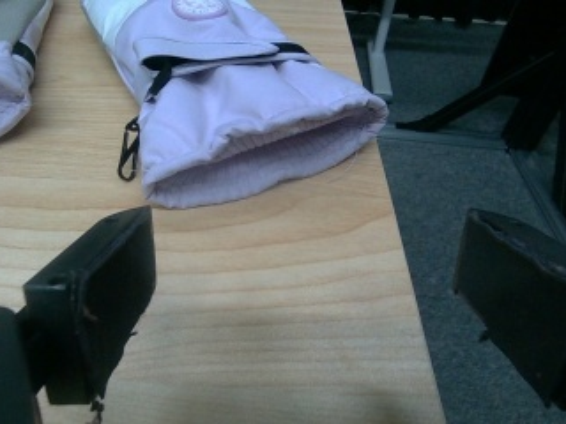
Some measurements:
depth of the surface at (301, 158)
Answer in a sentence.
The surface at (301, 158) has a depth from the camera of 0.181 metres.
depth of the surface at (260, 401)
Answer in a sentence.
The surface at (260, 401) has a depth from the camera of 0.117 metres.
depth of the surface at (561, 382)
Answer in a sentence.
The surface at (561, 382) has a depth from the camera of 0.067 metres.
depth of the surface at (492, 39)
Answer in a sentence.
The surface at (492, 39) has a depth from the camera of 1.881 metres.
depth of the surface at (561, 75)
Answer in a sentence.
The surface at (561, 75) has a depth from the camera of 1.047 metres.
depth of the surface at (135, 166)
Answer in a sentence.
The surface at (135, 166) has a depth from the camera of 0.183 metres.
